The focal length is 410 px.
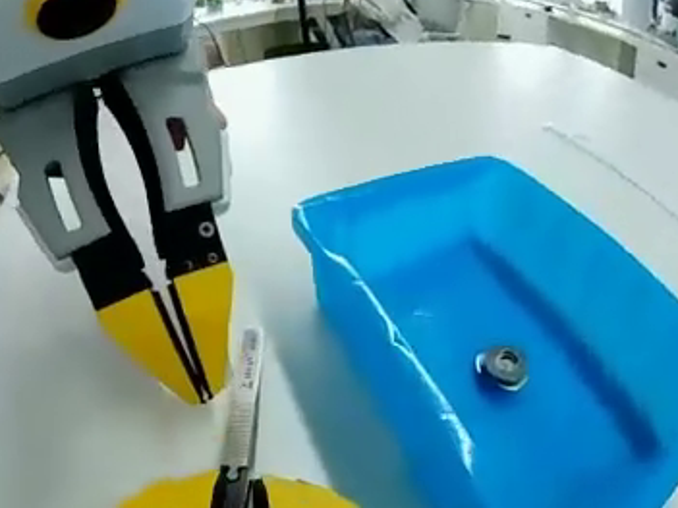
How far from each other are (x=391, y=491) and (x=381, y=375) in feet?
0.140

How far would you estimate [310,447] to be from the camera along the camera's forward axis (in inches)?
5.56

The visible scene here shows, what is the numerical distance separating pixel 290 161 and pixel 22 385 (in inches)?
10.07

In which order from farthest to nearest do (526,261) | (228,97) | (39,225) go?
(228,97)
(526,261)
(39,225)

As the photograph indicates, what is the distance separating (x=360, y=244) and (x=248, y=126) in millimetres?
265

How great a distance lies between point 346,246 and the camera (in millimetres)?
189

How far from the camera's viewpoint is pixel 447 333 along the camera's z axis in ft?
0.594

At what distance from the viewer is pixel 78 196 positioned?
0.115 metres

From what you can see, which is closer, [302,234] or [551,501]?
[551,501]

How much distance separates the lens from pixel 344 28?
6.640ft

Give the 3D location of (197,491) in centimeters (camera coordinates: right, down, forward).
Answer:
(-3.3, 6.0, 8.6)

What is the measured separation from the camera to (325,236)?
0.591ft

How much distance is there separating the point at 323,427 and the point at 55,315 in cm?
17.3

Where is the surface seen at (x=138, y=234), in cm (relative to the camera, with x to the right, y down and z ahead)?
(-13.8, -1.5, 25.8)

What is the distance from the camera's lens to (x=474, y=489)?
8.7cm

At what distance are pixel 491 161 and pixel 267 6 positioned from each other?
7.235 ft

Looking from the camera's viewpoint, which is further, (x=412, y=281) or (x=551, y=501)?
(x=412, y=281)

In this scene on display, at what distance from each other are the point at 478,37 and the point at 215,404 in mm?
3786

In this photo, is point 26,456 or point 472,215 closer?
point 26,456

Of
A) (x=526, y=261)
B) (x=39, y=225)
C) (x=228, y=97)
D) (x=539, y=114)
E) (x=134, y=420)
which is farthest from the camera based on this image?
(x=228, y=97)

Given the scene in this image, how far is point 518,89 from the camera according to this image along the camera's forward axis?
1.632ft

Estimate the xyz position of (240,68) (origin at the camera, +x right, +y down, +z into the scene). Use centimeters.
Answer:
(-15.3, -32.3, 63.7)

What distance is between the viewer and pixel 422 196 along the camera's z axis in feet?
0.647
